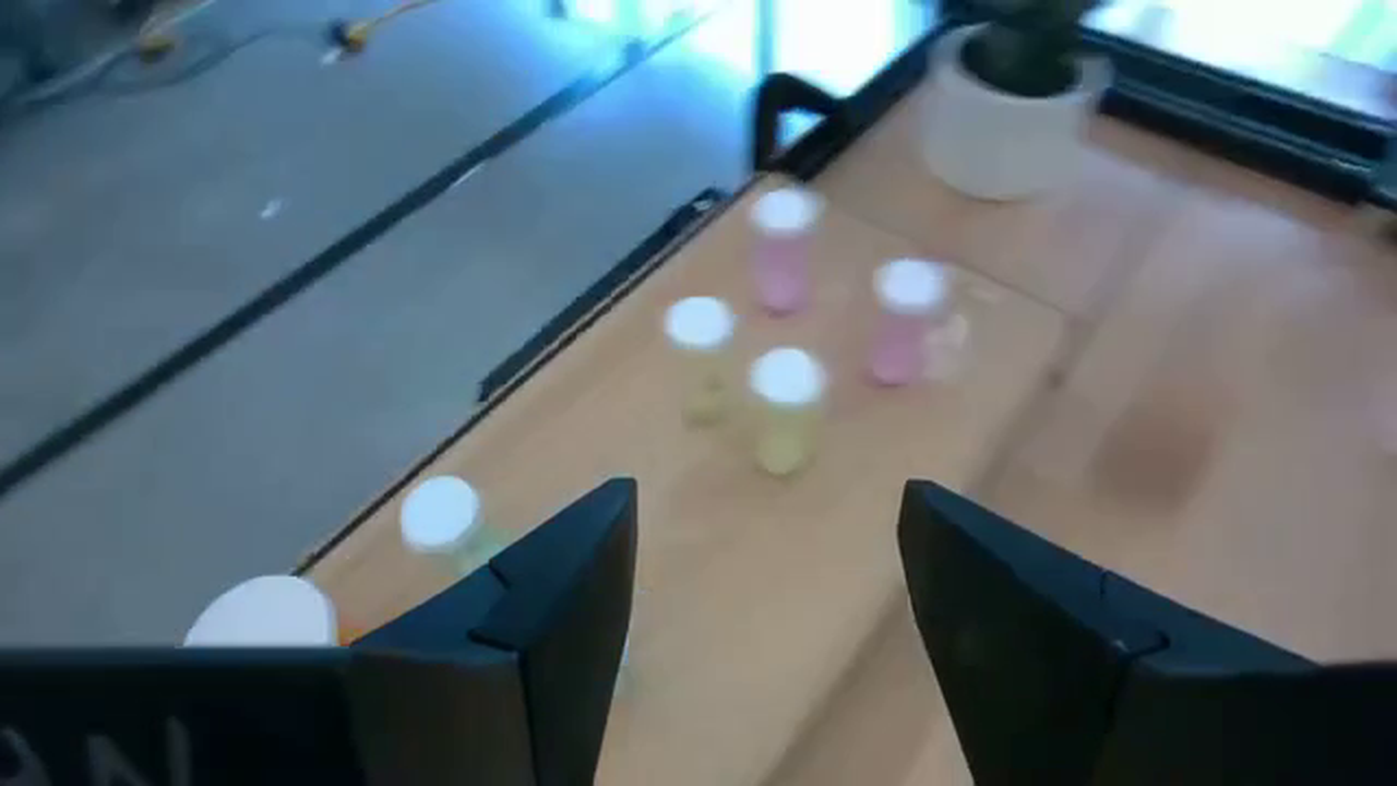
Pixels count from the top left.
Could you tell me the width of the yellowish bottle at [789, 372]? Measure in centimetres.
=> That'd be about 2.2 centimetres.
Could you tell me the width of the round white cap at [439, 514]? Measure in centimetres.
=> That'd be about 2.7 centimetres.
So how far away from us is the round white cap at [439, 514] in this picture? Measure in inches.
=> Roughly 9.5 inches.
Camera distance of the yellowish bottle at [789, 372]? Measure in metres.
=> It's roughly 0.269 metres from the lens.
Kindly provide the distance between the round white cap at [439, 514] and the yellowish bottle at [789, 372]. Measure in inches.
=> They're about 5.3 inches apart.
